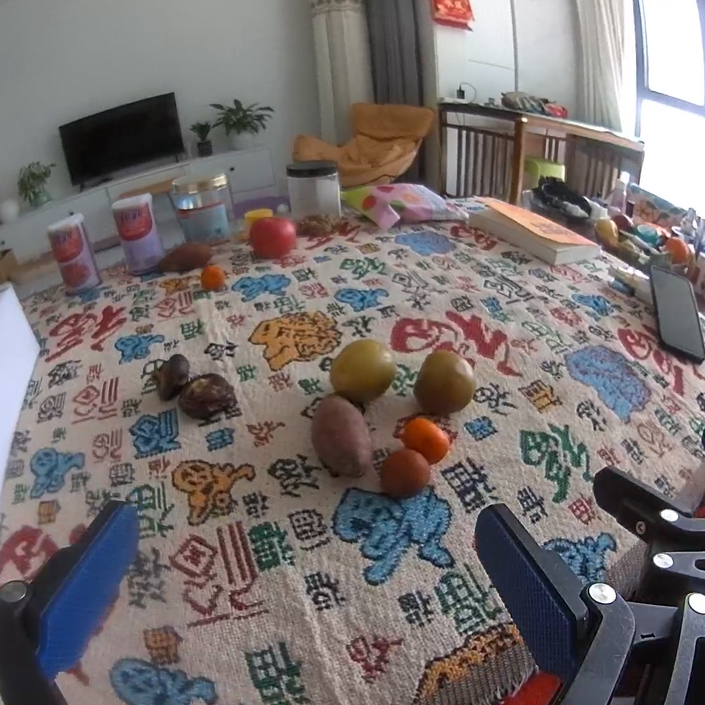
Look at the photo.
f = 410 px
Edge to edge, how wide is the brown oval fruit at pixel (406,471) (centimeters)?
3.2 cm
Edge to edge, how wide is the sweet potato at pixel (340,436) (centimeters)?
3.9 cm
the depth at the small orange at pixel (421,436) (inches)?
10.1 in
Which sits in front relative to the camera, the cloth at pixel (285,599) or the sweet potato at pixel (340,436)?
The cloth
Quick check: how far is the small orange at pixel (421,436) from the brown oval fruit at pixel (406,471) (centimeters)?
2.8 cm
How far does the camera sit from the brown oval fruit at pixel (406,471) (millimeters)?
240 mm
